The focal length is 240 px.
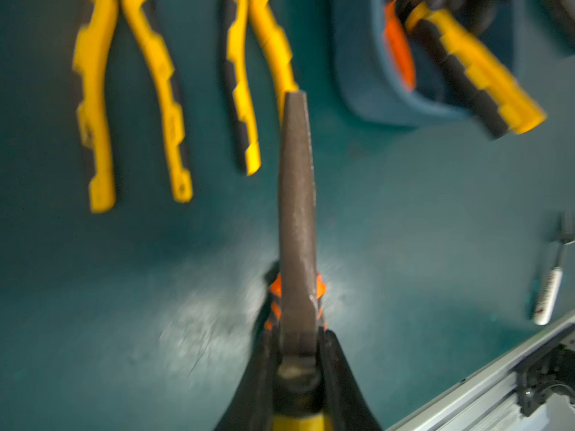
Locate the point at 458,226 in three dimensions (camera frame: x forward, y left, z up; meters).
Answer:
(0.273, -0.200, -0.011)

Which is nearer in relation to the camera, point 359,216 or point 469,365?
point 359,216

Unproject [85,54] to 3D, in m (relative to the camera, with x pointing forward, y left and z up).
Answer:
(0.128, 0.104, 0.078)

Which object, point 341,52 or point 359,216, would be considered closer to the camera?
point 341,52

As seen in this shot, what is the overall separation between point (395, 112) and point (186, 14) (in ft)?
0.511

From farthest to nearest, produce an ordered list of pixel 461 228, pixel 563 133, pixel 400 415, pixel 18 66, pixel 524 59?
1. pixel 563 133
2. pixel 524 59
3. pixel 461 228
4. pixel 400 415
5. pixel 18 66

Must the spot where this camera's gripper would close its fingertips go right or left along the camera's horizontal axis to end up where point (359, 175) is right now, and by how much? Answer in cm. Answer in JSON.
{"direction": "right", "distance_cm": 6.1}

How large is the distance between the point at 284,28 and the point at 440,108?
0.420 feet

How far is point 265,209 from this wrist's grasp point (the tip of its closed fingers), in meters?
0.104

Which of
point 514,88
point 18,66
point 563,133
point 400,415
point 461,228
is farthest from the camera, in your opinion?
point 563,133

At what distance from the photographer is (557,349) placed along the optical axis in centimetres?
35.6

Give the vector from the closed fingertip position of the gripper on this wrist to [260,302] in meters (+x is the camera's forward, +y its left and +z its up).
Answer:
(0.089, 0.025, -0.013)

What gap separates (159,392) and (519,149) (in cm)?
47.4

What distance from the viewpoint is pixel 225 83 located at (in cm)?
15.9

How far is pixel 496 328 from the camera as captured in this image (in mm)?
311

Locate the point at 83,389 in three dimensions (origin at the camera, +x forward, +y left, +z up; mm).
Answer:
(149, 117, -94)

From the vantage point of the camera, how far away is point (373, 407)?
0.234 m

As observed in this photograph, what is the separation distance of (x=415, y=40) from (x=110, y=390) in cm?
32.0

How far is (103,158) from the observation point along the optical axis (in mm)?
136

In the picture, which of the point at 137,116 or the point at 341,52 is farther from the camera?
the point at 341,52

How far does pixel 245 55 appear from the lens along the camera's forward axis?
173 millimetres

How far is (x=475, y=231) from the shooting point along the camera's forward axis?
0.938ft

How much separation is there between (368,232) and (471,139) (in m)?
0.183

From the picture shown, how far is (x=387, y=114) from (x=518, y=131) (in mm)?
98

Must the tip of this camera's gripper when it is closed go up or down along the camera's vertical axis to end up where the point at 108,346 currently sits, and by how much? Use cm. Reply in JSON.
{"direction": "down", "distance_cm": 2.5}

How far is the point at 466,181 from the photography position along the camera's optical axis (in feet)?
0.901

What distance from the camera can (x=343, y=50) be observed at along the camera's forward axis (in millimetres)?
172
